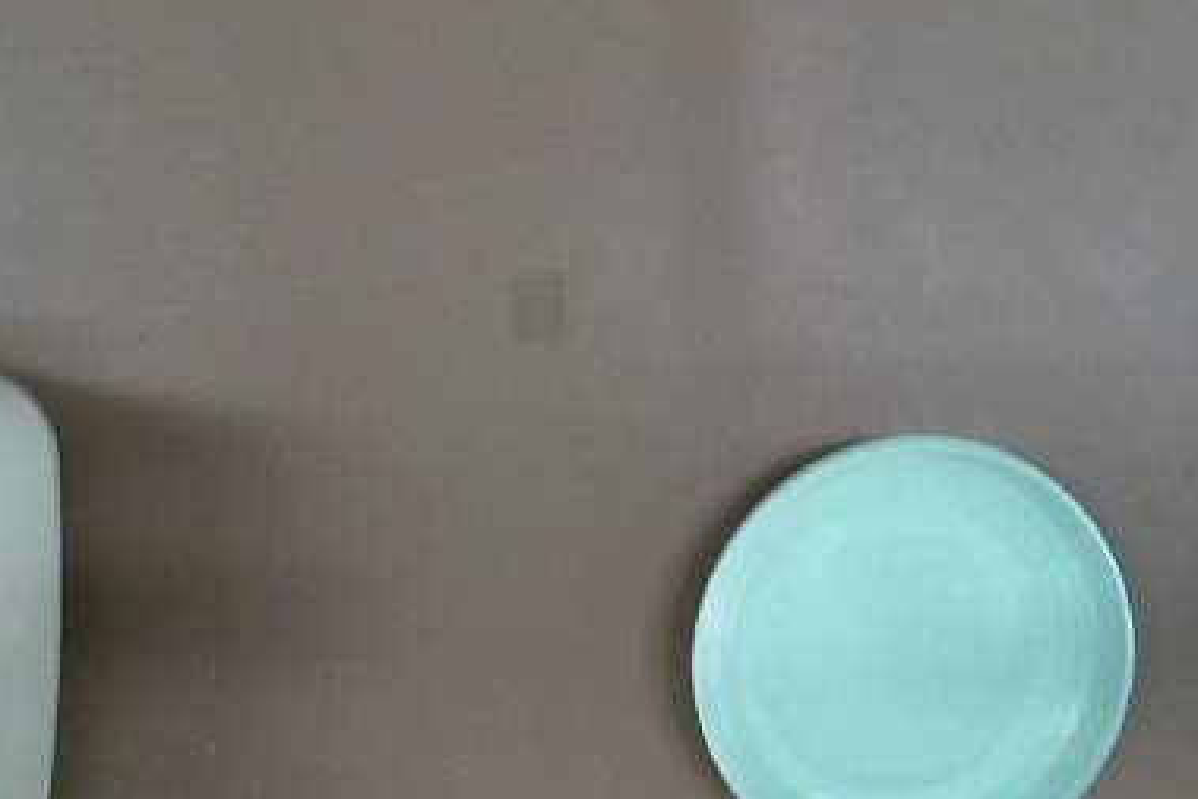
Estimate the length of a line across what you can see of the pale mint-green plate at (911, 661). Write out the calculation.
True span: about 20.0 cm
Edge pixels: (713, 572), (1118, 732)
Apparent span = sqrt((1118 - 713)^2 + (732 - 572)^2) = 435 px
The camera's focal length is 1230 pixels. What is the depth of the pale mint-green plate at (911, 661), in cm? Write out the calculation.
Depth = focal length * true span / apparent span = 1230 * 20.0 / 435 = 56.6 cm
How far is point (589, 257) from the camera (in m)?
0.552
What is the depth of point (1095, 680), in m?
0.553
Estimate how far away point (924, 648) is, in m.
0.558
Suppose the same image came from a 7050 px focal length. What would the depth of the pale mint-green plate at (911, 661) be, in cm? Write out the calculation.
Depth = focal length * true span / apparent span = 7050 * 20.0 / 435 = 324.1 cm
